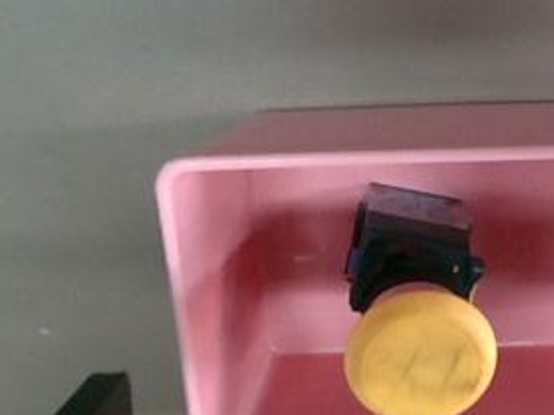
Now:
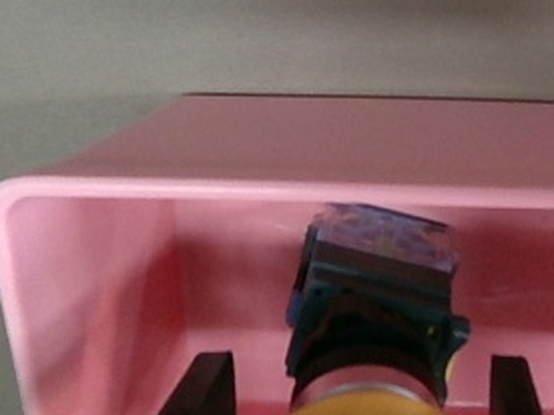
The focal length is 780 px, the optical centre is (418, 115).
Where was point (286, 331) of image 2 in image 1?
[343, 287]
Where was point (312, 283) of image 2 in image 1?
[367, 238]
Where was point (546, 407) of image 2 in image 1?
[549, 345]
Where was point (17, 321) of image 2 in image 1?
[176, 263]
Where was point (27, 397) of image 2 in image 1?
[181, 318]
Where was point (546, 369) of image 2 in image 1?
[547, 312]
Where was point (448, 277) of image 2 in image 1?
[466, 233]
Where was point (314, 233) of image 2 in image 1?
[364, 206]
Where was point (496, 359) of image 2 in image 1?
on the gripper
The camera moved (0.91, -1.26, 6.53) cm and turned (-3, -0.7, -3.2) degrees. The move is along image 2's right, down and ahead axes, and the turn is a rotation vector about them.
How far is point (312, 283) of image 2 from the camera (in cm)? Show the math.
Same point in image 1: (367, 238)
Lens distortion: small
Corrected for the turn = (367, 238) rotated by (3, 0.7, 3.2) degrees = (371, 194)
Shift in y = 194 − 283 = -89 px
Pixels from centre = 194 − 115 = 79 px
Depth = (focal length × move down − pixels from centre × move ahead) ÷ shift = (780 × (-1.26) − 79 × 6.53) ÷ (-89) = (-982.8 − 515.87) ÷ (-89) = -1498.67 ÷ (-89) = 16.8 cm
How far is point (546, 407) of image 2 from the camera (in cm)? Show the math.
Same point in image 1: (549, 345)
Lens distortion: small
Corrected for the turn = (549, 345) rotated by (3, 0.7, 3.2) degrees = (545, 309)
Shift in y = 309 − 407 = -98 px
Pixels from centre = 309 − 115 = 194 px
Depth = (focal length × move down − pixels from centre × move ahead) ÷ shift = (780 × (-1.26) − 194 × 6.53) ÷ (-98) = (-982.8 − 1266.82) ÷ (-98) = -2249.62 ÷ (-98) = 23.0 cm
